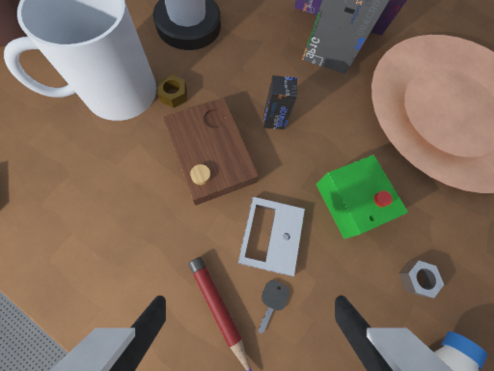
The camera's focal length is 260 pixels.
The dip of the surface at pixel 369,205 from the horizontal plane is 1°.
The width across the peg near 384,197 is 1.5 centimetres.
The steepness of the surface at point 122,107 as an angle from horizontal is 90°.
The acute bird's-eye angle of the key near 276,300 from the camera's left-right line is 64°.
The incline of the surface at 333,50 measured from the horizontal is 90°.
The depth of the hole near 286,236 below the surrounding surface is 0.9 centimetres.
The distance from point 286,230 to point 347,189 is 7.6 centimetres.
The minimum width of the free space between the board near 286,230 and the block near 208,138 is 1.6 centimetres.
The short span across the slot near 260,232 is 2.2 centimetres.
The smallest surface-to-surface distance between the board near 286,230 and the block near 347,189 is 2.9 centimetres.
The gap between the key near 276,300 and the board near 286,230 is 0.8 centimetres.
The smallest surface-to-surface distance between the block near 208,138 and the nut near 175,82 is 2.2 centimetres.
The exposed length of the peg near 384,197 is 0.7 centimetres.
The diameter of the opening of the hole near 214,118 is 2.5 centimetres.
